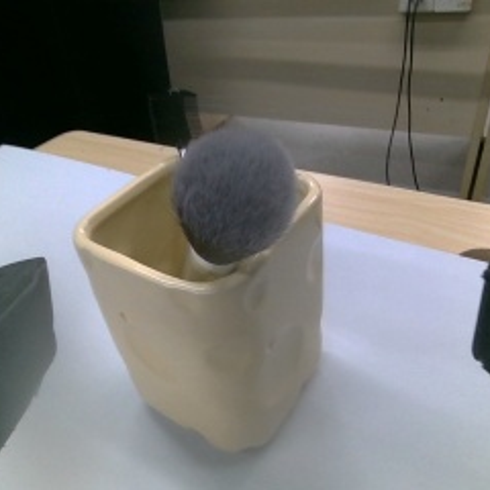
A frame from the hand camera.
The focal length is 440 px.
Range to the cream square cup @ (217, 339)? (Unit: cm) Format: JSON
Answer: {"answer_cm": 14.8}
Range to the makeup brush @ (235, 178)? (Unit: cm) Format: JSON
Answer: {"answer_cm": 10.6}
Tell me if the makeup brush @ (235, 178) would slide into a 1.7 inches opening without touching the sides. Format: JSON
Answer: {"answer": true}
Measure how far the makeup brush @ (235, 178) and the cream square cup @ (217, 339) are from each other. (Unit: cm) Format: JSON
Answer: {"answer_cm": 6.4}
